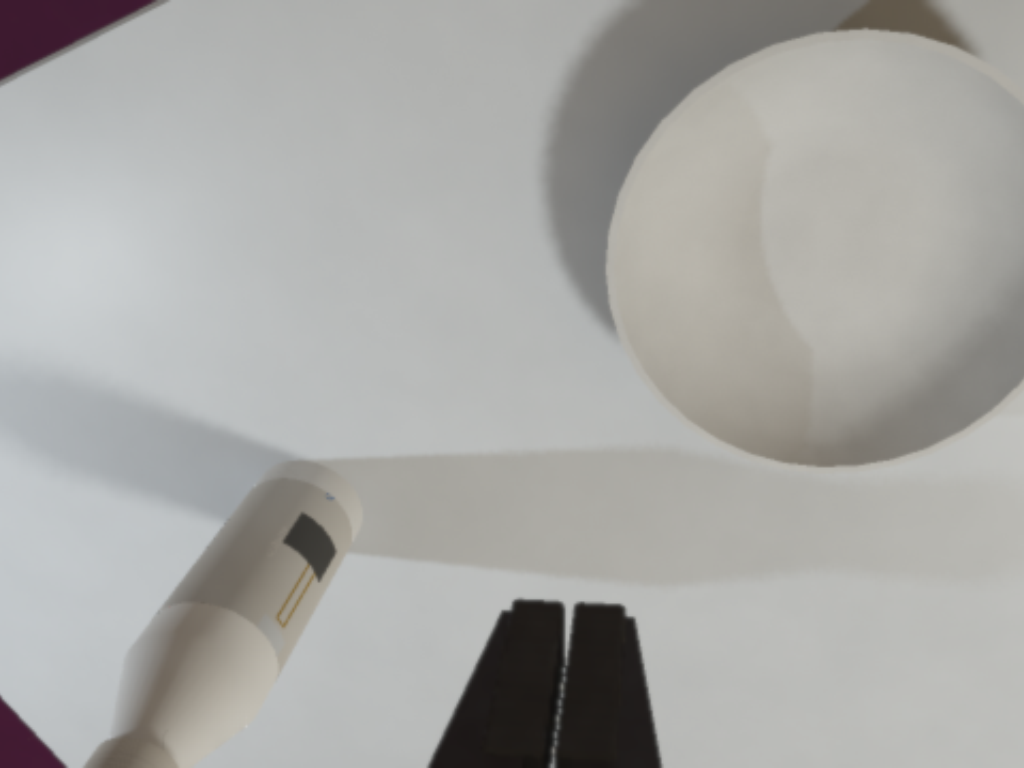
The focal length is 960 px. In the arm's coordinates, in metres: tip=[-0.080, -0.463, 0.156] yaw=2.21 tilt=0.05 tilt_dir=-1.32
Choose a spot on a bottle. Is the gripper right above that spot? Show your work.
Bottle: at (231, 621)
Where the gripper would land: (662, 184)
Gap right in the image ≈ -0.147 m
Gap up in the image ≈ -0.151 m
Image right, in the arm's axes = (cos(yaw), sin(yaw)) = (cos(2.21), sin(2.21)) = (-0.597, 0.803)
Image up, in the arm's axes = (-sin(yaw), cos(yaw)) = (-0.803, -0.597)
Move = gap right × image right + gap up × image up = -0.147 × (-0.597, 0.803) + (-0.151) × (-0.803, -0.597) = (0.209, -0.028) m
New position = tip + move = (-0.080, -0.463) + (0.209, -0.028) = (0.129, -0.491) m
Distance to move = √(0.209² + (-0.028)²) = 0.211 m
Lined up (within 0.02 m)? 0.211 ≥ 0.02, so no
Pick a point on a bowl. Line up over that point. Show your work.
Bowl: at (845, 250)
Where the gripper would land: (662, 184)
Gap right in the image ≈ 0.072 m
Gap up in the image ≈ -0.026 m
Image right, in the arm's axes = (cos(yaw), sin(yaw)) = (cos(2.21), sin(2.21)) = (-0.597, 0.803)
Image up, in the arm's axes = (-sin(yaw), cos(yaw)) = (-0.803, -0.597)
Move = gap right × image right + gap up × image up = 0.072 × (-0.597, 0.803) + (-0.026) × (-0.803, -0.597) = (-0.022, 0.073) m
New position = tip + move = (-0.080, -0.463) + (-0.022, 0.073) = (-0.102, -0.390) m
Distance to move = √((-0.022)² + 0.073²) = 0.076 m
Lined up before moving (within 0.02 m)? 0.076 ≥ 0.02, so no
